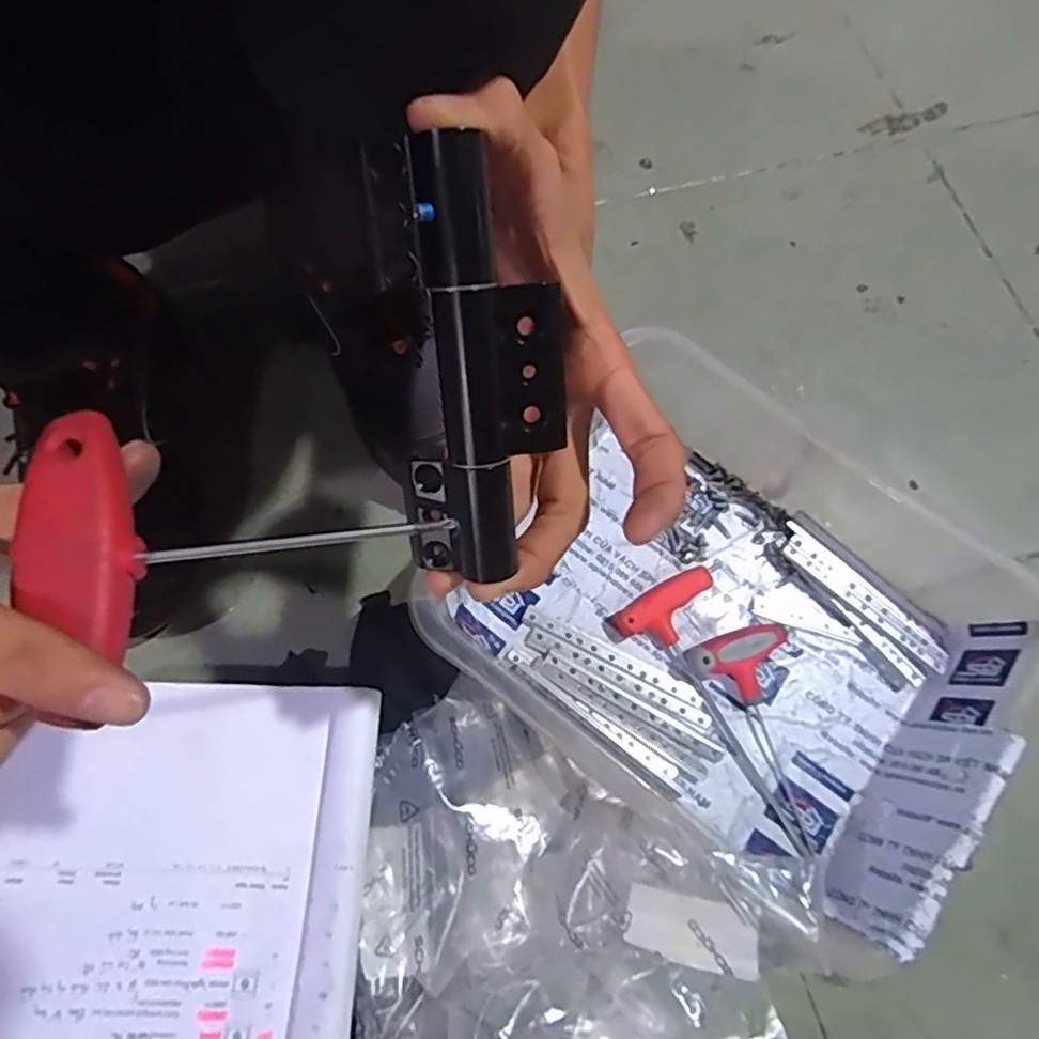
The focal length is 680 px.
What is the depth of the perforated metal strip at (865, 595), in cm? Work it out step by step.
Edge pixels: (786, 526), (947, 663)
Actual size ≈ 15.5 cm
Apparent size = √((947 − 786)² + (663 − 526)²) = 211 px
Depth = focal length × actual size ÷ apparent size = 680 × 15.5 ÷ 211 = 50.0 cm
